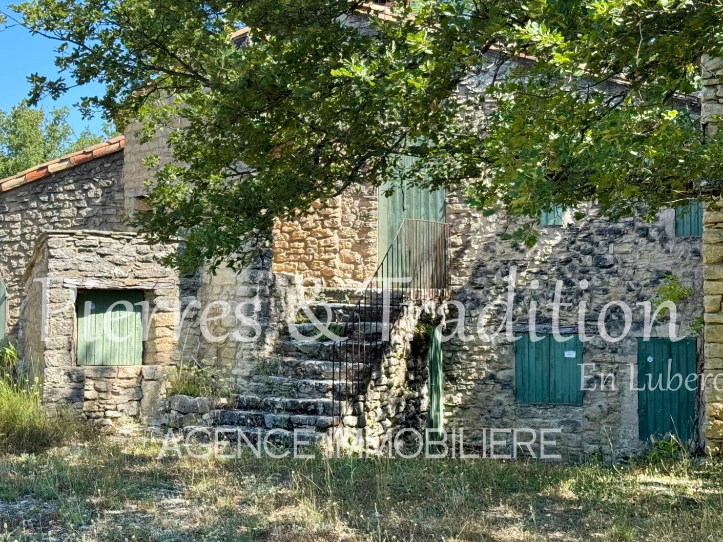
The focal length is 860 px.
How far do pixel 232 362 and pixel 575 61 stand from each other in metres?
7.39

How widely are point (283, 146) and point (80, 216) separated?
8.40m

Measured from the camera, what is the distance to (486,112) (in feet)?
44.1

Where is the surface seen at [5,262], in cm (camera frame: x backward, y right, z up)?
(-1505, -627, 16)

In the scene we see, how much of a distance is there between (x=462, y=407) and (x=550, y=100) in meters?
8.71

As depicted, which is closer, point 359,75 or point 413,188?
point 359,75

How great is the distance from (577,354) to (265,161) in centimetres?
695

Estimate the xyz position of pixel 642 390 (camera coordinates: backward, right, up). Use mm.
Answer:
(-12410, 4053, -1717)

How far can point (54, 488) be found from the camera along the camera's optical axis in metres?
7.65

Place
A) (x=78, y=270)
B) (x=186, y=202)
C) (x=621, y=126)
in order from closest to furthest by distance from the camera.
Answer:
(x=621, y=126) < (x=186, y=202) < (x=78, y=270)

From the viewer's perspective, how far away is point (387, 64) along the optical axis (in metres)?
6.64

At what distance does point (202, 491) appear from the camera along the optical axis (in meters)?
7.74

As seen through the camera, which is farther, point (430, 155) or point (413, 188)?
point (413, 188)

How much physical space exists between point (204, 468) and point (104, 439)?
2502mm

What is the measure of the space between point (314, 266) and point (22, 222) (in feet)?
18.0

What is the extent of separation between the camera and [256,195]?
7659 mm

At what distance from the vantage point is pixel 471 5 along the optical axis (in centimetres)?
614

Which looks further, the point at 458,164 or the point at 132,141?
the point at 132,141

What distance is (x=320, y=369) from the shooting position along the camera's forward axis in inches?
416

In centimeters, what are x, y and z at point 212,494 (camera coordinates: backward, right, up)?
(-762, -132, -198)

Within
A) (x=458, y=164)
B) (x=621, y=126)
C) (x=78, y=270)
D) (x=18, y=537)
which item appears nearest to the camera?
(x=621, y=126)

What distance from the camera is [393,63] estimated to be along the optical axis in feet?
21.6

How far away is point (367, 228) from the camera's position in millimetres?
13519
